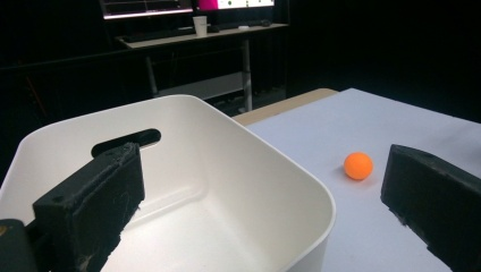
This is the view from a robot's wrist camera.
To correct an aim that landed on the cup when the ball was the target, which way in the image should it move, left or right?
Right
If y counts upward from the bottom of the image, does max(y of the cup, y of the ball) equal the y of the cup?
Yes
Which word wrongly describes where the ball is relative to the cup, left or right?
Left
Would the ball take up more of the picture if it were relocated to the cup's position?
No
